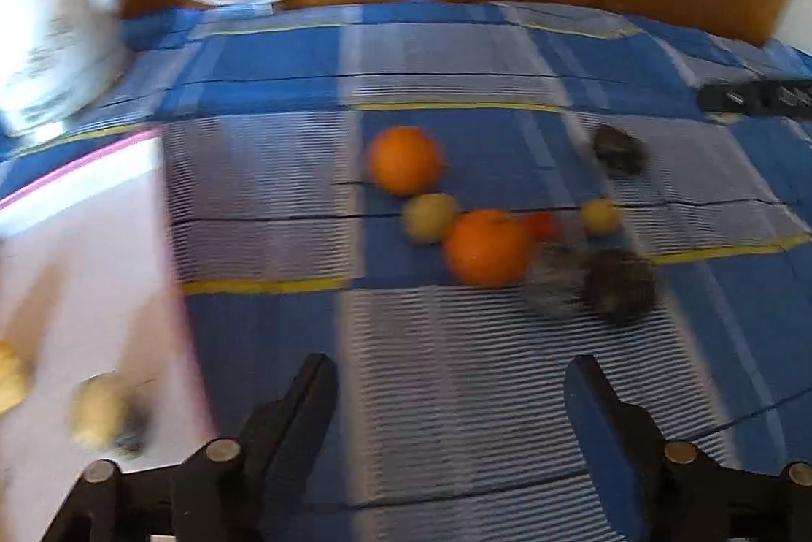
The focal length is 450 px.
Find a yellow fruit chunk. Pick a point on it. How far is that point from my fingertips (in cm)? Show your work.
Where the fingertips would meet: pixel (449, 360), depth ≈ 13.1 cm
Yellow fruit chunk: pixel (430, 212), depth ≈ 23.4 cm
Forward = object depth - fingertip depth = 23.4 - 13.1 = 10.3 cm
Right of the fingertips ≈ -1.0 cm
Down from the fingertips ≈ -5.0 cm
Straight-line distance = √(forward² + right² + down²) = √(10.3² + (-1.0)² + (-5.0)²) = 11.5 cm
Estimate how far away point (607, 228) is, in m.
0.25
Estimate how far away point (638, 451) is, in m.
0.07
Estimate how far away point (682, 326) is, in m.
0.22
